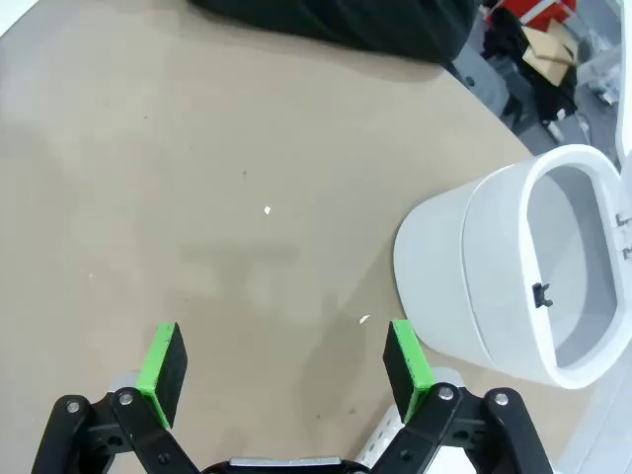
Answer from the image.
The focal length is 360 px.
### In this picture, how far from the camera is the white bin seen at (443, 267)?
20.4 cm

### Estimate the distance that separates the white bin seen at (443, 267) and the point at (30, 303).
28.7 cm

### What's the camera depth reading for the point at (30, 303)?
20.1 cm

